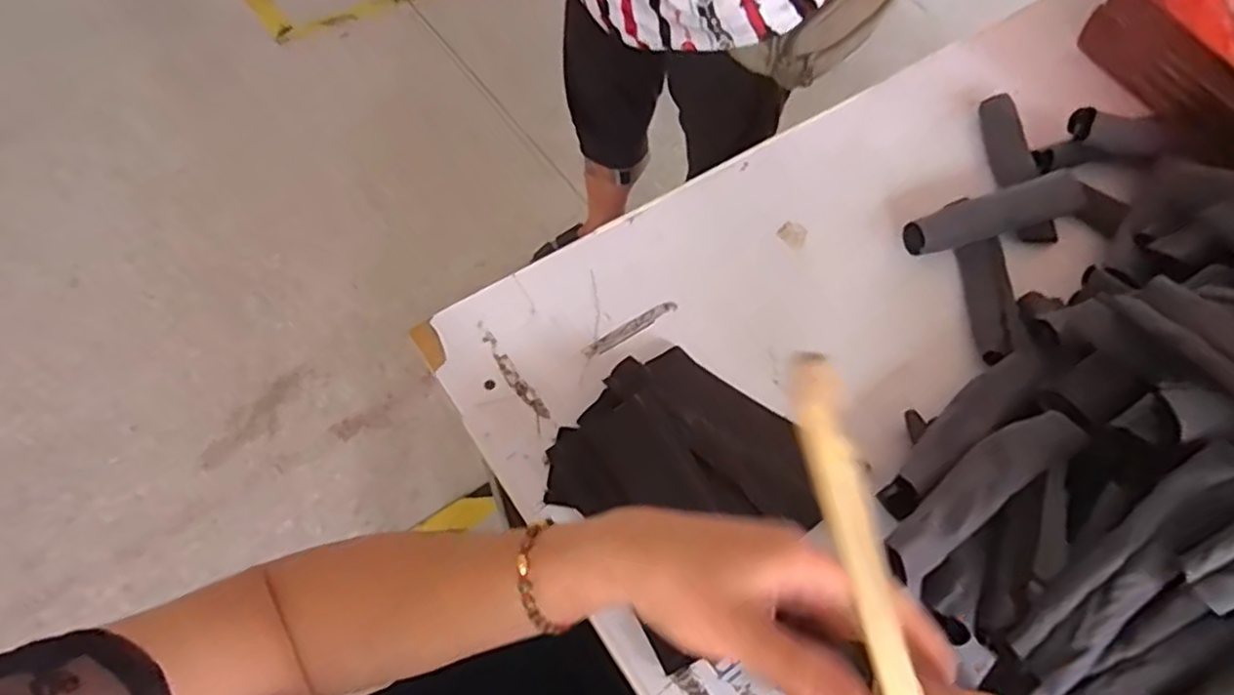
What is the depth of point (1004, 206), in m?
0.535
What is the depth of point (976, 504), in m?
0.392
